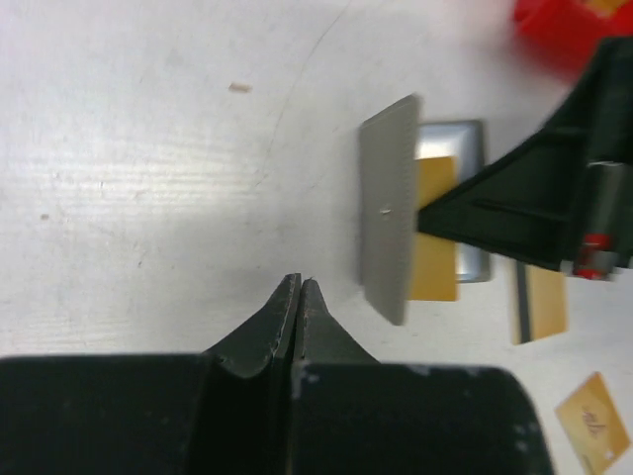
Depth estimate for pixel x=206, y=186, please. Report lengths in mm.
220

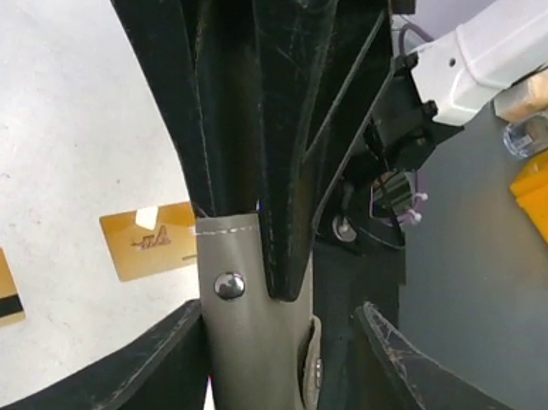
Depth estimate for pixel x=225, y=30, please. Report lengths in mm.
133

